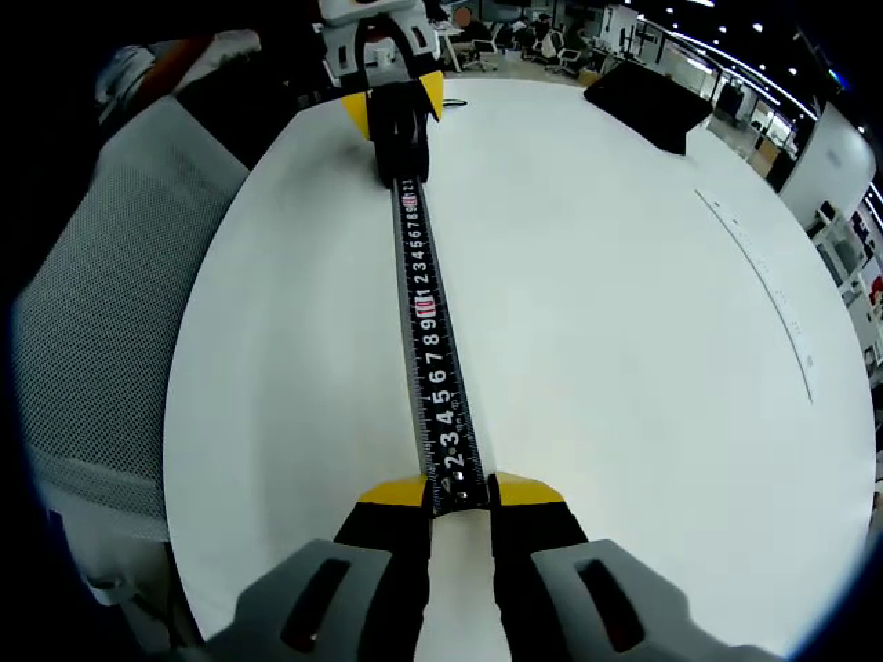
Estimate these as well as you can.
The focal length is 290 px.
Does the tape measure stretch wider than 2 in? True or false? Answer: false
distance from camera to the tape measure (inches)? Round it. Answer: 5 in
